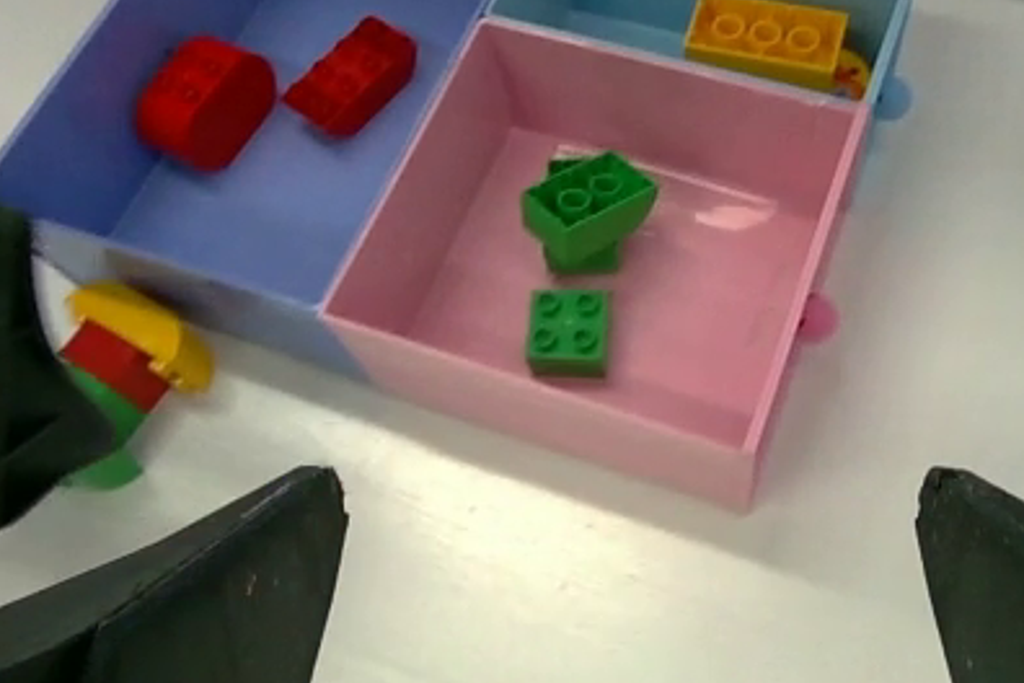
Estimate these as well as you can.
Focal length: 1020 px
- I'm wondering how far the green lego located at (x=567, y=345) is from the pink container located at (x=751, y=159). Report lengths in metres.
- 0.114 metres
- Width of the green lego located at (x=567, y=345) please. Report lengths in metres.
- 0.032 metres
